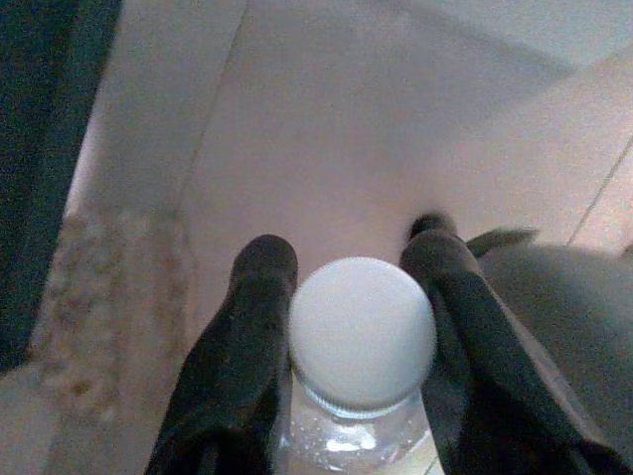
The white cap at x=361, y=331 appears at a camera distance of 2.9 in.
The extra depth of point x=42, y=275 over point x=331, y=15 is 4.2 in.
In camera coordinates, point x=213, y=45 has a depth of 24.0 in.
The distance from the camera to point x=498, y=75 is 21.9 in.
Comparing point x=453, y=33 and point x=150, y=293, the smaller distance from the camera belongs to point x=453, y=33.
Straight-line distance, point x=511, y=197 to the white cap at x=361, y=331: 23.0 in.
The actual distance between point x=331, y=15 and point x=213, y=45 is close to 7.2 in.
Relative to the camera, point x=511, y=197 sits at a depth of 23.0 in.
